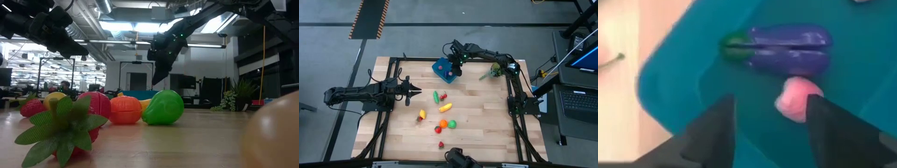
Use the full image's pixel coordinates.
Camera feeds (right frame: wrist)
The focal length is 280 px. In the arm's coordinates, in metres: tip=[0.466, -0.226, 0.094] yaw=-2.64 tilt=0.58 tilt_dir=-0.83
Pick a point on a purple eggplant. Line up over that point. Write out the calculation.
Purple eggplant: at (786, 48)
Where the gripper would land: (776, 118)
Offset right in the picture ~ 0.009 m
Offset up in the picture ~ 0.043 m
Picture right, in the arm's axes = (cos(yaw), sin(yaw)) = (cos(-2.64), sin(-2.64)) = (-0.877, -0.481)
Picture up, in the arm's axes = (-sin(yaw), cos(yaw)) = (0.481, -0.877)
Move = offset right * picture right + offset up * picture up = 0.009 * (-0.877, -0.481) + 0.043 * (0.481, -0.877) = (0.013, -0.042) m
New position = tip + move = (0.466, -0.226) + (0.013, -0.042) = (0.479, -0.268) m
Length of the move = sqrt(0.013**2 + (-0.042)**2) = 0.044 m
Lined up before the move (within 0.02 m)? 0.044 >= 0.02, so no
